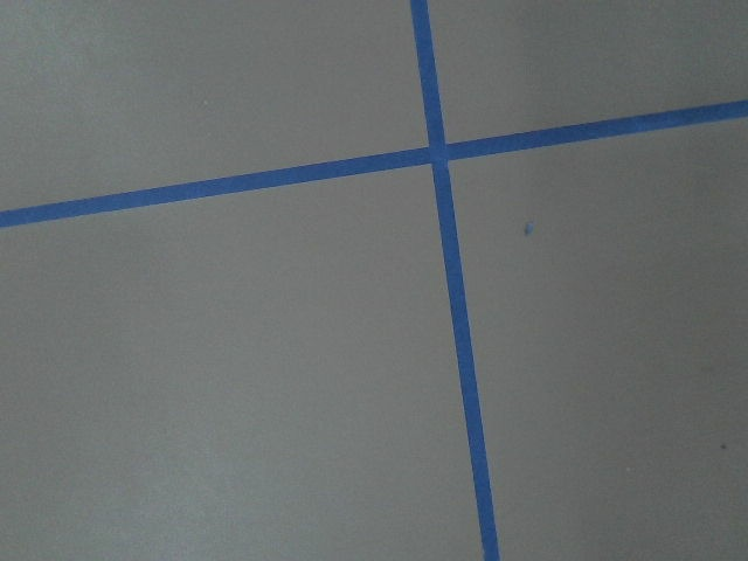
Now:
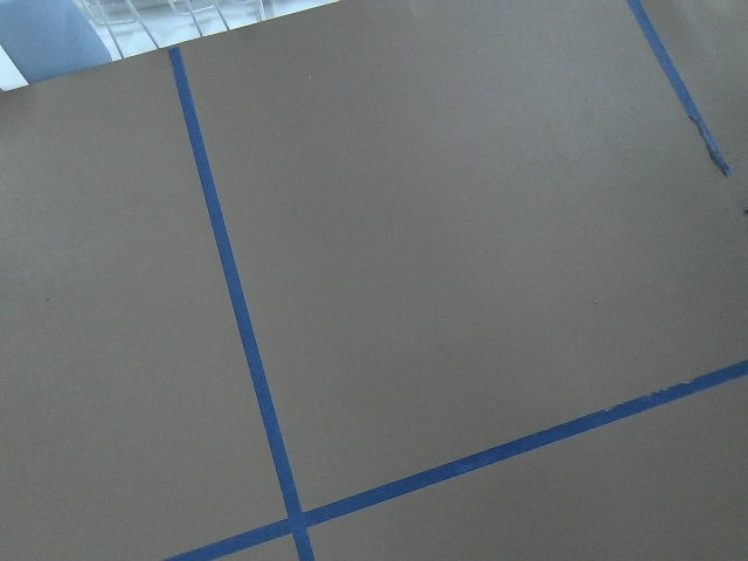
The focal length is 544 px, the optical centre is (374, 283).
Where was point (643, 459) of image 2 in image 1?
out of view
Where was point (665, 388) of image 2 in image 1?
out of view
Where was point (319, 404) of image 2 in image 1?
[482, 24]
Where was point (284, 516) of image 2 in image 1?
[425, 144]
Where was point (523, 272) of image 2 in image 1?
out of view
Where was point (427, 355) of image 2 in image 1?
out of view
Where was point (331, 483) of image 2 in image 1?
[482, 117]
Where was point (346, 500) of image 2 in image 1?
[496, 139]
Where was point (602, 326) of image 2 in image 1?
out of view
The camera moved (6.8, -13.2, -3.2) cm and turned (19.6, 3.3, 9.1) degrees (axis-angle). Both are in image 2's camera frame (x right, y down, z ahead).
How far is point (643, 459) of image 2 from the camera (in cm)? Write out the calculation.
In image 1: out of view, so can't triangulate
Estimated depth ≈ 38.6 cm
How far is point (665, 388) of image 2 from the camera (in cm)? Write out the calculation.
In image 1: out of view, so can't triangulate
Estimated depth ≈ 39.8 cm
